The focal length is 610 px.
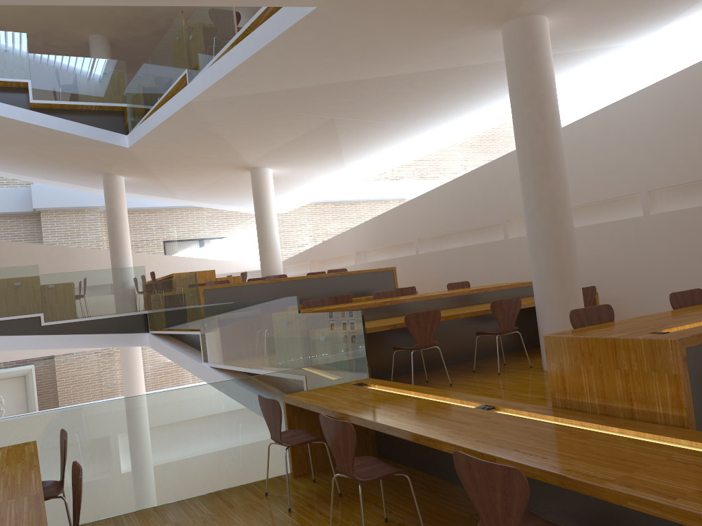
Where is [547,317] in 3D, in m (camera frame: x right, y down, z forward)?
(1.79, 0.50, 5.53)

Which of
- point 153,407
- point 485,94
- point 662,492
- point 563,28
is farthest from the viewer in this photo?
point 485,94

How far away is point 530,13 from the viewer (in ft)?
18.1

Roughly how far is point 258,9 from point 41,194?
6604 mm

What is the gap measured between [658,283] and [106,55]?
37.9 feet

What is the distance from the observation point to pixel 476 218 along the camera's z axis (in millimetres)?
9104

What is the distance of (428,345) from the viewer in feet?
17.6

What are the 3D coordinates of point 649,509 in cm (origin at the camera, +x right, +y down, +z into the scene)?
(92, 76, 188)

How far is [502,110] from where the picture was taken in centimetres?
861

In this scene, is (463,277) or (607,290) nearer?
(607,290)

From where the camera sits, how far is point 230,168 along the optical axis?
11.9 meters

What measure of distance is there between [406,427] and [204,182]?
11.0 meters

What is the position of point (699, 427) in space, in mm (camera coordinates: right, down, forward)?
(1507, 710, 2628)

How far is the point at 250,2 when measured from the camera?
474 centimetres

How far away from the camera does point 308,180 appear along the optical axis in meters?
13.0

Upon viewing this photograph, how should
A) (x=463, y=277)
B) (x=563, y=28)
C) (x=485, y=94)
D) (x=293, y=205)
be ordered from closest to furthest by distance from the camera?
(x=563, y=28)
(x=485, y=94)
(x=463, y=277)
(x=293, y=205)

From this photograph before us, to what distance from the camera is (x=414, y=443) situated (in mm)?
4333

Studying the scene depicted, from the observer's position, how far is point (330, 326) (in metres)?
5.36

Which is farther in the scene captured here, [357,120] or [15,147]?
[15,147]

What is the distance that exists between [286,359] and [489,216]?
416cm

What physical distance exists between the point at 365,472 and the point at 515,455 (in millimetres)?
1022

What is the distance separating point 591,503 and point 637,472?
39.4 inches

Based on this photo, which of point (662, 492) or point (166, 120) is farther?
point (166, 120)
